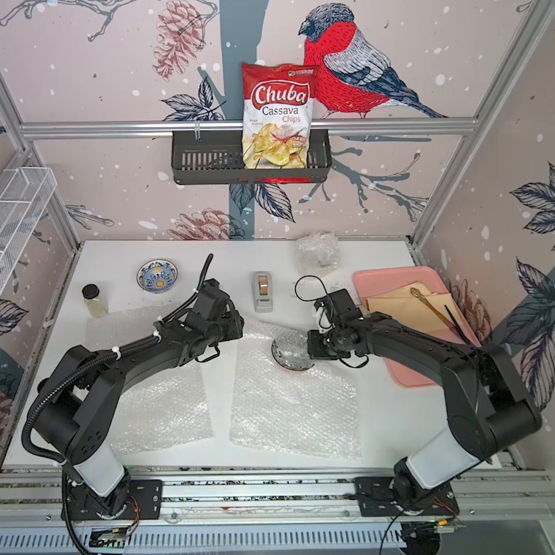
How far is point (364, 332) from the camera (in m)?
0.662
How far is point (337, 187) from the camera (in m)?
1.125
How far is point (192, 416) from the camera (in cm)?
85.4
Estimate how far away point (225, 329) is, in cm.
80.5
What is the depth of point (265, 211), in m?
1.206
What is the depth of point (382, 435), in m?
0.829
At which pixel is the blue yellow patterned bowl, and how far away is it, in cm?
(155, 276), 111.8 cm
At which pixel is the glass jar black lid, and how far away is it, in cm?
(98, 308), 101.3 cm
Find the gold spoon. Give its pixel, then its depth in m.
(413, 290), 1.083 m
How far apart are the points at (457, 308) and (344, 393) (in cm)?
45.3
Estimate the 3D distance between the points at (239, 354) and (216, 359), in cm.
20.1
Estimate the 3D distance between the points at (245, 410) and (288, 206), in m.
0.658
